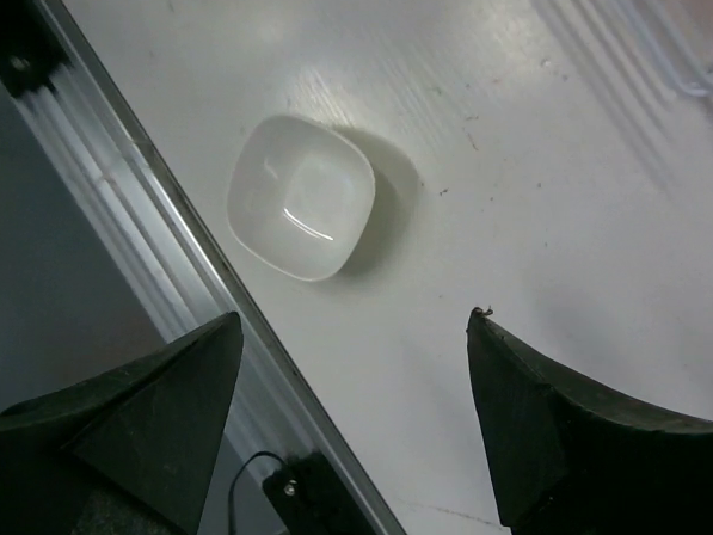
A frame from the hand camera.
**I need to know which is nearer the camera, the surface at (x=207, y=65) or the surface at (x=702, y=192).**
The surface at (x=702, y=192).

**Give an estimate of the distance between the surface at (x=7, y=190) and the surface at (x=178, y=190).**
Approximately 205 millimeters.

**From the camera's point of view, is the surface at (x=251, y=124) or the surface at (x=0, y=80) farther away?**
The surface at (x=0, y=80).

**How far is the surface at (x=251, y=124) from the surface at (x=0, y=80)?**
Approximately 270 millimeters.

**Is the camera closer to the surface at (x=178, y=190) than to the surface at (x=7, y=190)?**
Yes.

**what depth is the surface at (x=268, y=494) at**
Approximately 421 millimeters.

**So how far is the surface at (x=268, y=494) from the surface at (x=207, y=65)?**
Approximately 370 millimeters.

